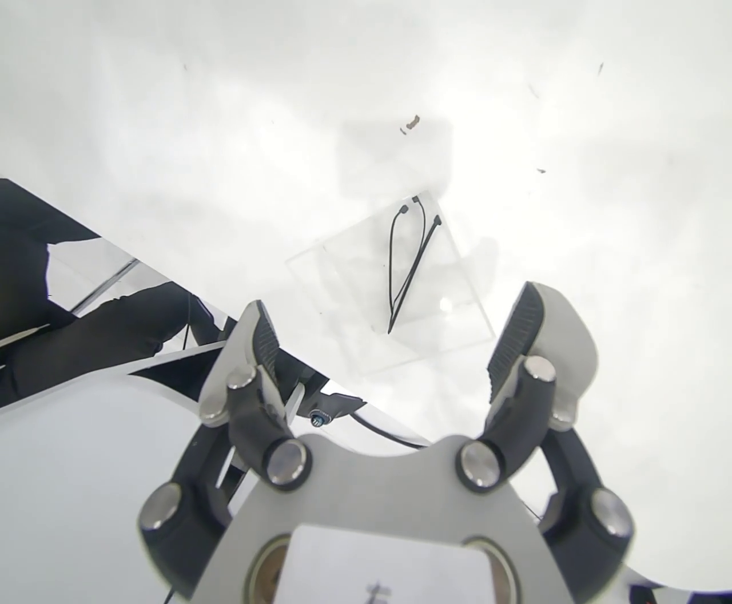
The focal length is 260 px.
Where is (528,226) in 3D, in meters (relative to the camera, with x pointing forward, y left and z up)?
(0.154, -0.085, 0.034)

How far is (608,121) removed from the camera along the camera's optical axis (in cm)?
12.8

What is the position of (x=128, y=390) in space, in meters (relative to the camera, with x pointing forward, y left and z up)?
(0.222, 0.227, -0.095)

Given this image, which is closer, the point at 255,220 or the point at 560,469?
the point at 560,469

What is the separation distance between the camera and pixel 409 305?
0.189m

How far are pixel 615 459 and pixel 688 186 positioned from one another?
0.218 meters

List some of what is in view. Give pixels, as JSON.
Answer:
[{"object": "clear tray", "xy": [451, 319]}, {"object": "clear sheet", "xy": [344, 268]}]

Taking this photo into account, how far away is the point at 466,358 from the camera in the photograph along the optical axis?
200 millimetres

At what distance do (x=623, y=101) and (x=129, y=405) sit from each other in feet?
1.317

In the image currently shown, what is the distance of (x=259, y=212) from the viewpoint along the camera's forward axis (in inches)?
7.13

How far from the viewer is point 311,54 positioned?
0.138 m

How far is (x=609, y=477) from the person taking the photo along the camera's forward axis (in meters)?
0.224

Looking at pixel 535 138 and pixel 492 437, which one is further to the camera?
pixel 535 138

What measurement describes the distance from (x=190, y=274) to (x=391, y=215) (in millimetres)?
181

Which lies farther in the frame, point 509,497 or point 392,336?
point 392,336

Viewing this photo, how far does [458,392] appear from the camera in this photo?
0.703ft

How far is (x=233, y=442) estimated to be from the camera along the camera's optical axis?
0.067m

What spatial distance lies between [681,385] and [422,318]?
187 millimetres
